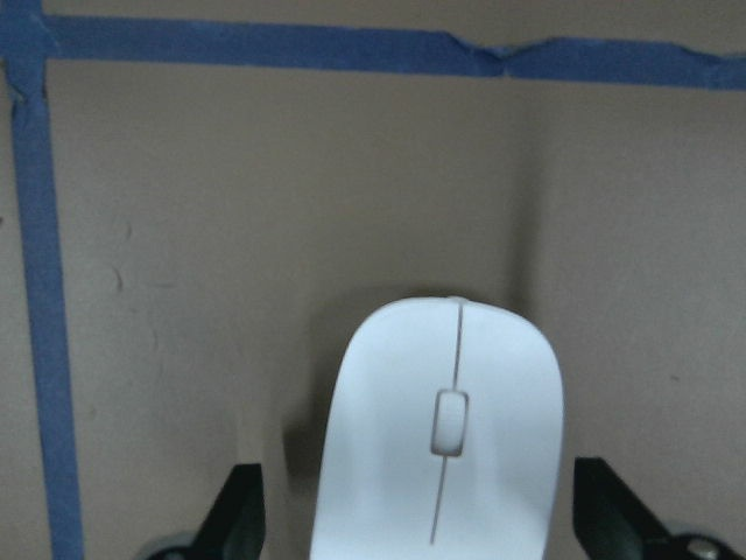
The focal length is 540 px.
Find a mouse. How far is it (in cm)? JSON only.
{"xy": [444, 440], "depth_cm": 12.9}
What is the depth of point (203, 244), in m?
0.14
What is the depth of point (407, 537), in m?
0.13
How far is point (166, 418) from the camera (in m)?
0.15
